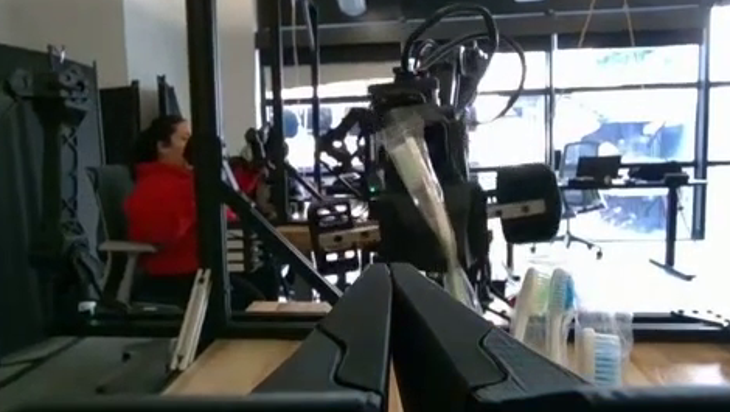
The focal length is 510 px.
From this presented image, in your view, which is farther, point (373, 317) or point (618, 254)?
point (618, 254)

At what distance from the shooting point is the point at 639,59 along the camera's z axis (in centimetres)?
423.7

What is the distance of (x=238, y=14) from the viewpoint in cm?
376.7

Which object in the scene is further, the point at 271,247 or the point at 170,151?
the point at 170,151

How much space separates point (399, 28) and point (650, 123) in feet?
7.380

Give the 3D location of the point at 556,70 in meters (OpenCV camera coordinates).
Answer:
(1.610, -1.137, 4.300)

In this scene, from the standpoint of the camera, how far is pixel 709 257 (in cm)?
415.2

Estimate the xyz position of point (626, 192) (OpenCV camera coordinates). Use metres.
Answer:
(2.138, -0.116, 4.201)

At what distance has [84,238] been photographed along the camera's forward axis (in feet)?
2.566

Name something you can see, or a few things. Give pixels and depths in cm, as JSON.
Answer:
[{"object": "seated person", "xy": [165, 201], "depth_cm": 219.9}]

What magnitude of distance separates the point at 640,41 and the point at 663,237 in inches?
63.73

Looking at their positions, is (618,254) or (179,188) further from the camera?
(618,254)

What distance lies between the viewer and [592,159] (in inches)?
158.91

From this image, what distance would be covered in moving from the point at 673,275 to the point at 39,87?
4183 millimetres

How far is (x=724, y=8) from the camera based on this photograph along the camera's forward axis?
408.9 cm

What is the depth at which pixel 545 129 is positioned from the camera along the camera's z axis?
4.383 m

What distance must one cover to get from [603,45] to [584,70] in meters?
0.241

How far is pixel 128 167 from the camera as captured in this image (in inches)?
96.67
